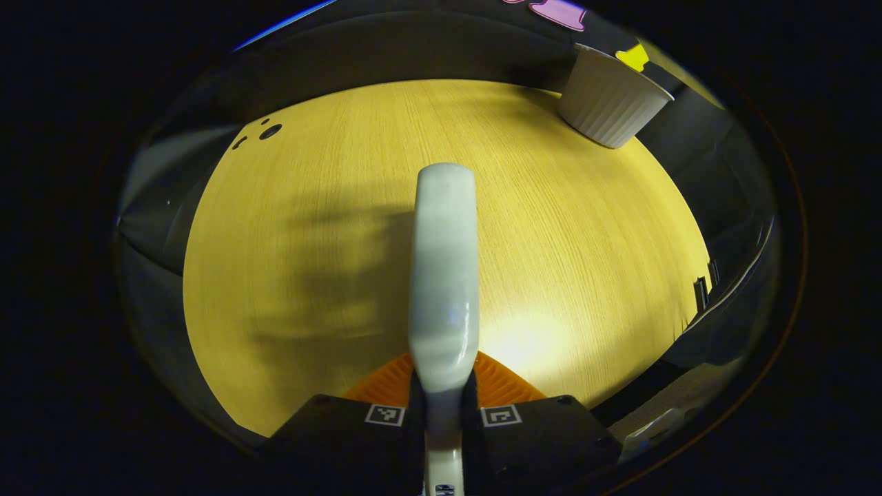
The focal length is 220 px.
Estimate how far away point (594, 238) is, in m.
0.212
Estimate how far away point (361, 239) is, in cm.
19.9
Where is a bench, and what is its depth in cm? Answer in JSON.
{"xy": [586, 227], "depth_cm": 21.6}
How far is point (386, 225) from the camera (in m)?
0.205
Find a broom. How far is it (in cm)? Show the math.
Pixel: (444, 275)
Edge pixels: (409, 329), (479, 329)
Size in the image = 479 - 409 = 70 px
Real size: about 3.4 cm
Distance = focal length * real size / size in the image = 220 * 3.4 / 70 = 10.7 cm
